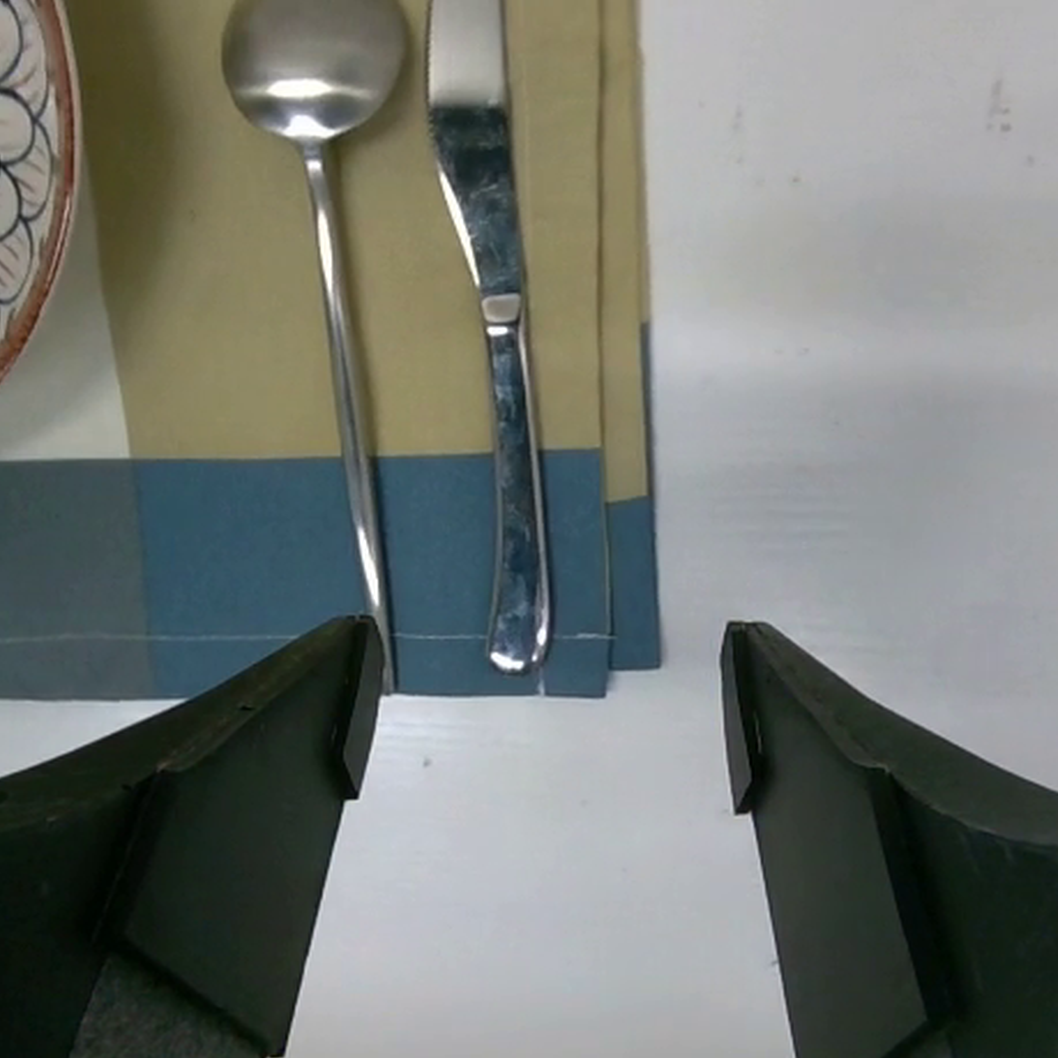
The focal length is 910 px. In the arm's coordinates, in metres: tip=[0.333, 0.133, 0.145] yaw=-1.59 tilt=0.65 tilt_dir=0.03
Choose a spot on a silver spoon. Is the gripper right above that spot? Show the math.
Silver spoon: at (314, 47)
Spot straight below the gripper: (584, 498)
Gap right in the picture ≈ -0.071 m
Gap up in the picture ≈ 0.124 m
Picture right, in the arm's axes = (cos(yaw), sin(yaw)) = (cos(-1.59), sin(-1.59)) = (-0.019, -1.000)
Picture up, in the arm's axes = (-sin(yaw), cos(yaw)) = (1.000, -0.019)
Move = gap right * picture right + gap up * picture up = -0.071 * (-0.019, -1.000) + 0.124 * (1.000, -0.019) = (0.125, 0.069) m
Goal = tip + move = (0.333, 0.133) + (0.125, 0.069) = (0.458, 0.202) m
Distance to move = sqrt(0.125^2 + 0.069^2) = 0.143 m
Lined up (within 0.02 m)? 0.143 >= 0.02, so no
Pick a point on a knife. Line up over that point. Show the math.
Knife: at (466, 93)
Spot straight below the gripper: (584, 498)
Gap right in the picture ≈ -0.032 m
Gap up in the picture ≈ 0.112 m
Picture right, in the arm's axes = (cos(yaw), sin(yaw)) = (cos(-1.59), sin(-1.59)) = (-0.019, -1.000)
Picture up, in the arm's axes = (-sin(yaw), cos(yaw)) = (1.000, -0.019)
Move = gap right * picture right + gap up * picture up = -0.032 * (-0.019, -1.000) + 0.112 * (1.000, -0.019) = (0.113, 0.030) m
Goal = tip + move = (0.333, 0.133) + (0.113, 0.030) = (0.446, 0.163) m
Distance to move = sqrt(0.113^2 + 0.030^2) = 0.117 m
Lined up before moving (within 0.02 m)? 0.117 >= 0.02, so no
